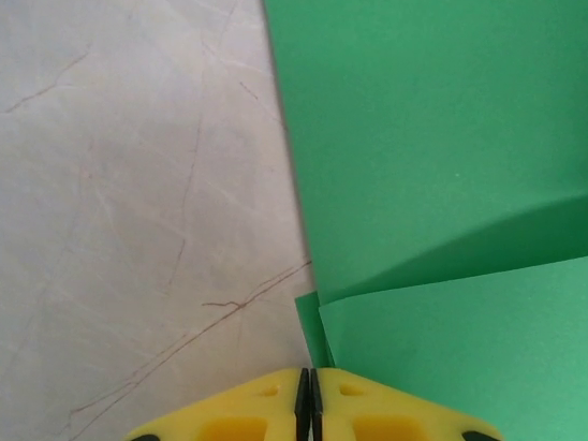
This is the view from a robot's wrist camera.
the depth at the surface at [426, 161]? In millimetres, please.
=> Its depth is about 95 mm.
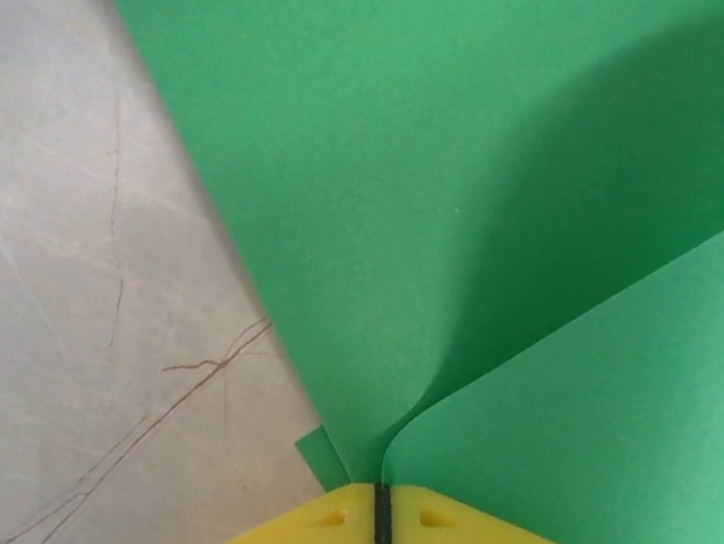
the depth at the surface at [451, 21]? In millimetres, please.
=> Its depth is about 92 mm.
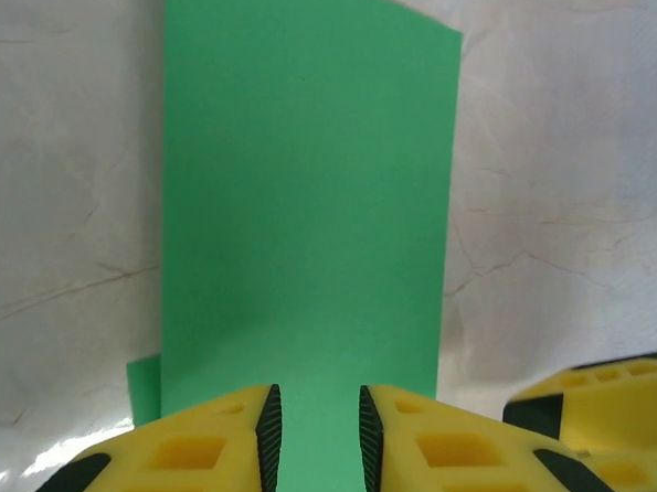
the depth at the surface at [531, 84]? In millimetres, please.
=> Its depth is about 189 mm.
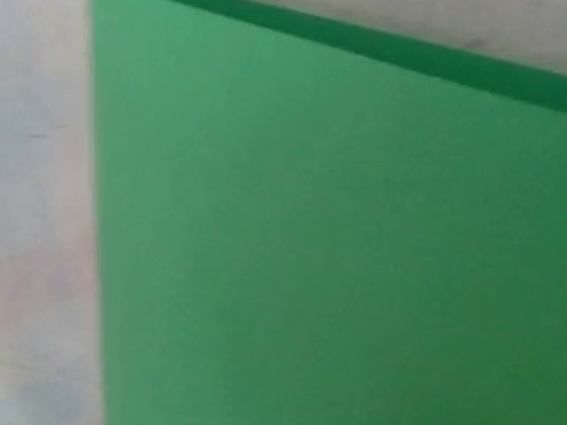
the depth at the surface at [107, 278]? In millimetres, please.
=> Its depth is about 127 mm.
